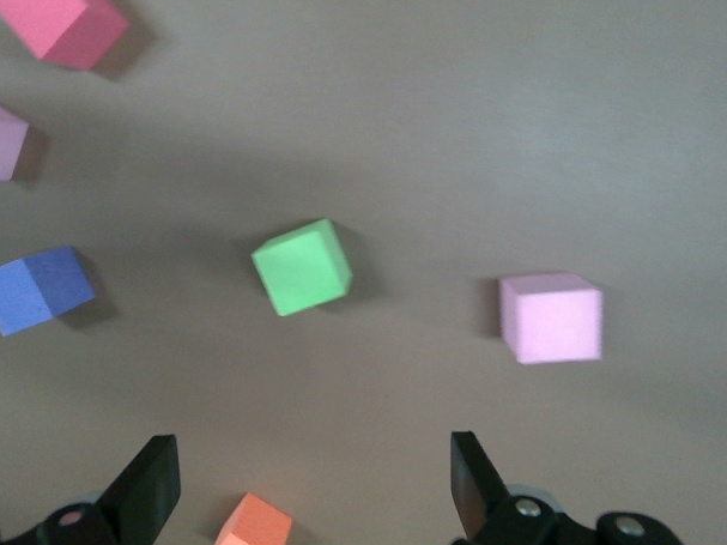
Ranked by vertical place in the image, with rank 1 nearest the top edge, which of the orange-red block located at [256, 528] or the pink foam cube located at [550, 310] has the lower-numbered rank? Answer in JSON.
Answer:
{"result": "the pink foam cube"}
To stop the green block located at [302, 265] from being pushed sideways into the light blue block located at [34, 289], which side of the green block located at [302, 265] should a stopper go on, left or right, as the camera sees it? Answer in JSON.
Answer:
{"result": "left"}
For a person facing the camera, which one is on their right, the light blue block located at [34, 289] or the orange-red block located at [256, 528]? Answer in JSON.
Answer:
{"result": "the light blue block"}
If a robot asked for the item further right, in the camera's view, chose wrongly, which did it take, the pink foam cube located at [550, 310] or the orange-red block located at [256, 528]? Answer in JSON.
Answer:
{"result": "the orange-red block"}
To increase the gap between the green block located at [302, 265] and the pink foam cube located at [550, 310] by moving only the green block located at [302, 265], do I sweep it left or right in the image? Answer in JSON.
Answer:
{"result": "left"}
